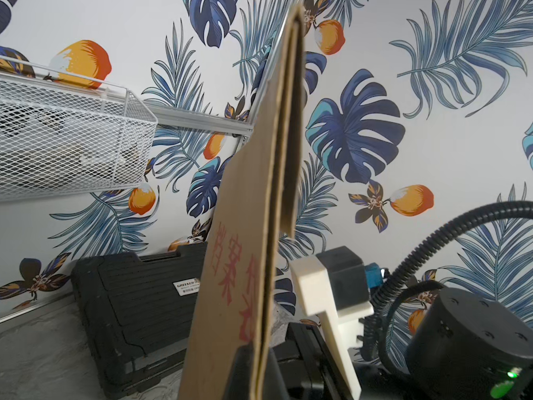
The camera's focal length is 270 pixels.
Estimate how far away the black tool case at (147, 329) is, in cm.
54.6
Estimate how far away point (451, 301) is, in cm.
18.4
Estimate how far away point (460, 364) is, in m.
0.172
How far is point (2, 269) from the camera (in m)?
0.464
